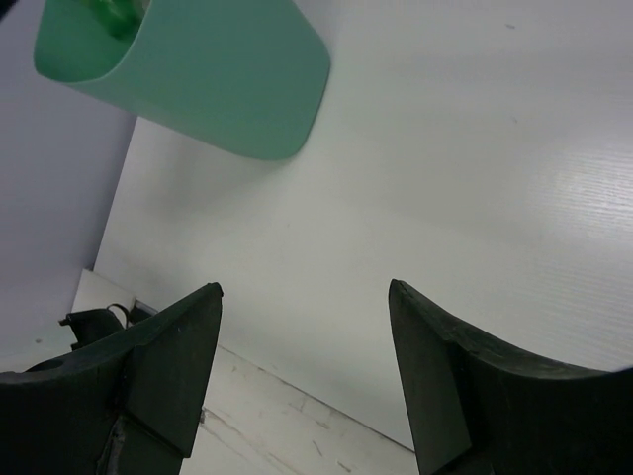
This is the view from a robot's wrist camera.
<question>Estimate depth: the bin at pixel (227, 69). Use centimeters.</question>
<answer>Maybe 36.9 cm.</answer>
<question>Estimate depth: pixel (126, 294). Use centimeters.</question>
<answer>Maybe 67.7 cm.</answer>
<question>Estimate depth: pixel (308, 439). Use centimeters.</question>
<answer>Maybe 45.2 cm.</answer>
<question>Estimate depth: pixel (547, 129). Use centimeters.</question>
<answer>Maybe 37.2 cm.</answer>
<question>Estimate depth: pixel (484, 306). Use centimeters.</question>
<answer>Maybe 37.7 cm.</answer>
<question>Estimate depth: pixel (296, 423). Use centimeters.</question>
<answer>Maybe 46.3 cm.</answer>
